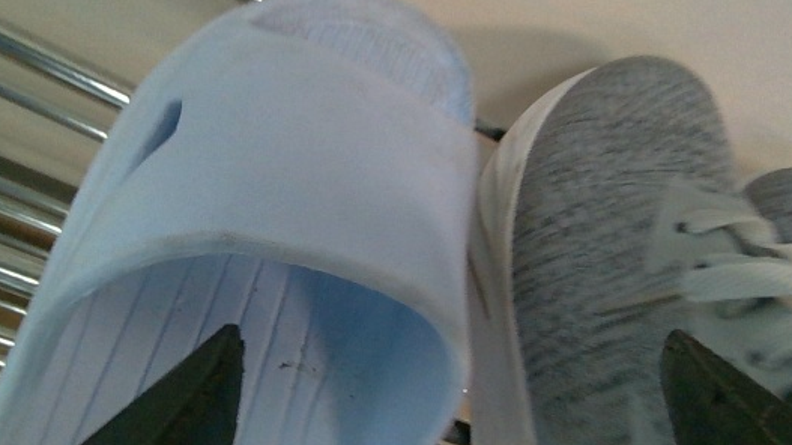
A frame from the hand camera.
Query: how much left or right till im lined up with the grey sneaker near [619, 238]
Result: Right 0.050 metres
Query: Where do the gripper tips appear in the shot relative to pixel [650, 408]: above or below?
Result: Above
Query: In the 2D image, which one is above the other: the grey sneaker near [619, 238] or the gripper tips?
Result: The grey sneaker near [619, 238]
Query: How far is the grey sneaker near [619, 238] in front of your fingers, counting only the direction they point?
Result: 0.060 metres
